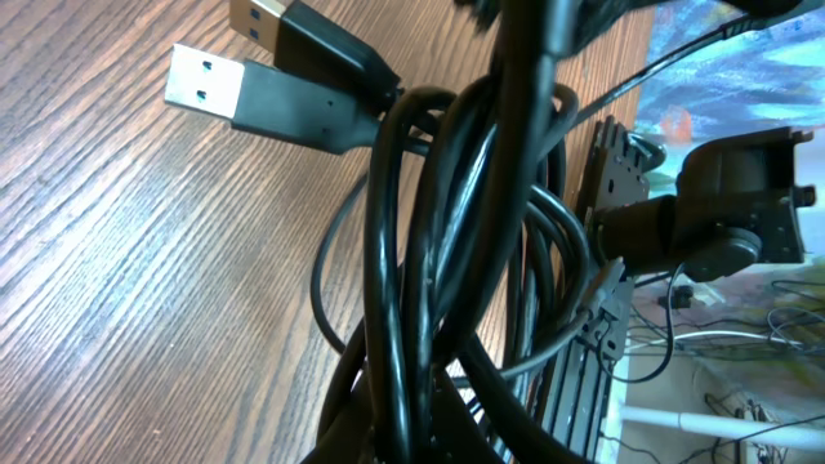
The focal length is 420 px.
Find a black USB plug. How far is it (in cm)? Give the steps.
Location: (279, 107)
Opposite edges: (264, 134), (280, 70)
Span in the image = sqrt((280 - 264)^2 + (134 - 70)^2) = 66 px
Real span: about 1.6 cm
Distance = focal length * real span / span in the image = 420 * 1.6 / 66 = 10.2 cm
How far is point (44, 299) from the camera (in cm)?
20.1
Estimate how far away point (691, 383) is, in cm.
181.5
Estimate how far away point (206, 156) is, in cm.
25.3
